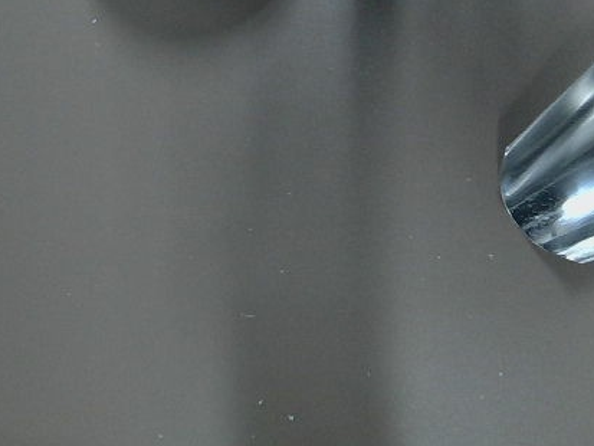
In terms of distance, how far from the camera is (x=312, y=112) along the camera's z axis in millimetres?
378

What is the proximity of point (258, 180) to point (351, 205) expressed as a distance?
0.056 metres

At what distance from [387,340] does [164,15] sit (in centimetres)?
22.9

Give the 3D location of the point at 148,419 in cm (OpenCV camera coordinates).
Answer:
(-8.8, 11.7, 39.1)

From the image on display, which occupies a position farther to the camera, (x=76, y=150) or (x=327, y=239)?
(x=76, y=150)

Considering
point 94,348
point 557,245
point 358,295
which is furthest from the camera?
point 94,348

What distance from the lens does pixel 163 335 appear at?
39.1cm

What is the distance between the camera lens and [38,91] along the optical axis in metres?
0.409

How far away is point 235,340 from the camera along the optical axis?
1.257 feet

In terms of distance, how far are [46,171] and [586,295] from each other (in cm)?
31.8

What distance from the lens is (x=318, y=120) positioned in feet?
1.237

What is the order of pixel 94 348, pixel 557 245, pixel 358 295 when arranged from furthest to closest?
pixel 94 348 → pixel 358 295 → pixel 557 245

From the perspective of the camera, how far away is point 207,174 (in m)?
0.388

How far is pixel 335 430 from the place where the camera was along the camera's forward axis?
14.61 inches

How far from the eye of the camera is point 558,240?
345 mm

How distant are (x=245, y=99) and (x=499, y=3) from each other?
0.487ft

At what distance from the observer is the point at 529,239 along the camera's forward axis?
13.95 inches

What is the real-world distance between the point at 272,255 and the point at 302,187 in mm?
42

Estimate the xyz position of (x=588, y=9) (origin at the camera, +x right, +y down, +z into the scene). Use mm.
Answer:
(153, -112, 352)

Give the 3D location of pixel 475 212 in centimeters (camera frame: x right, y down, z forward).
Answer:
(9.6, -0.6, 36.0)

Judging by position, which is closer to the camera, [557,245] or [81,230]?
[557,245]

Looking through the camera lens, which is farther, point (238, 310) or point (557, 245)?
point (238, 310)

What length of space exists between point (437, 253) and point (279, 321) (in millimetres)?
97
